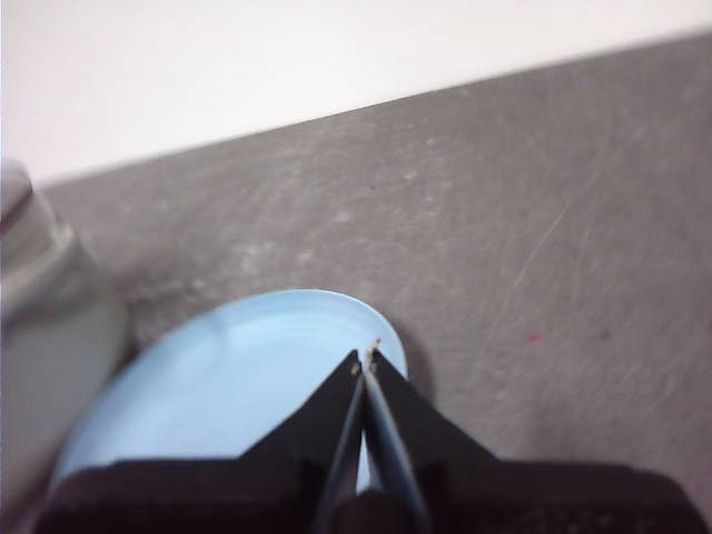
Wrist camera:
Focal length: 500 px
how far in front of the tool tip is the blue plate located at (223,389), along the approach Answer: 159 mm.
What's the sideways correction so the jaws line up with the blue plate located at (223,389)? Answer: 91 mm left.
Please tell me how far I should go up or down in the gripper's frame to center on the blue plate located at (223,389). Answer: 120 mm down.
